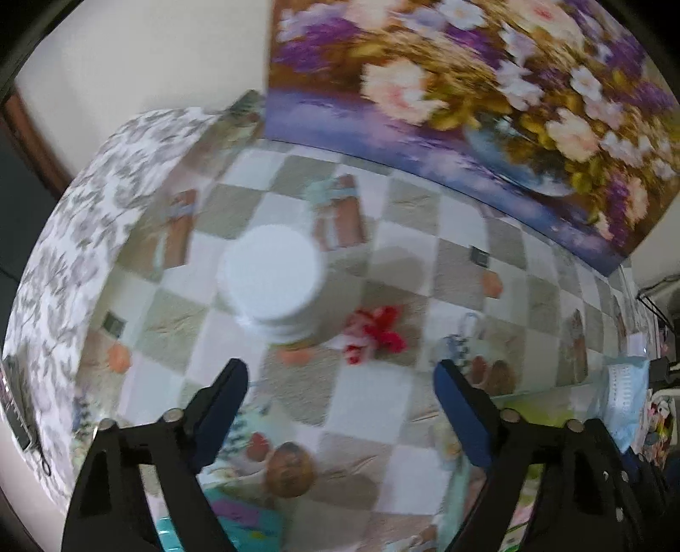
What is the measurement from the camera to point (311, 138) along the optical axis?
27.3 cm

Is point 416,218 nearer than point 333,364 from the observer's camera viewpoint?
No

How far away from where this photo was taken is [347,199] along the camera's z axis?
0.850ft

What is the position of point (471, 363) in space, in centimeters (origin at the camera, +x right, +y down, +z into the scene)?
(12.1, 6.6, 21.0)

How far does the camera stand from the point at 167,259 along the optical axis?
0.22 m

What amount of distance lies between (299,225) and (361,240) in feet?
0.20

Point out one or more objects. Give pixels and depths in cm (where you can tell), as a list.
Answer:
- white-capped bottle (272, 283): 11.5 cm
- checkered worktop (374, 399): 19.6 cm
- flower painting (489, 89)

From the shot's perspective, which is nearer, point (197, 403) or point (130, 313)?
point (197, 403)

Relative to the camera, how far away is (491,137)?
209mm

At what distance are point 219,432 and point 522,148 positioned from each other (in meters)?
0.34

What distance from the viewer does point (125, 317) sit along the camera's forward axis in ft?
0.61

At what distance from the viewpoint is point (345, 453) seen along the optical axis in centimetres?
17.9

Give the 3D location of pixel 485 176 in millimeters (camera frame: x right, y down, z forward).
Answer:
(172, -135, 250)

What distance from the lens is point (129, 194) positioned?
248mm

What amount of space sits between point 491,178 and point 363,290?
0.681ft

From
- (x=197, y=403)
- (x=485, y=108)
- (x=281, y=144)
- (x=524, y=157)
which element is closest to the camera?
(x=197, y=403)

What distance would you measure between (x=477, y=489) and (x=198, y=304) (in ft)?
1.00

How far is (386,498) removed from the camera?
6.54 inches
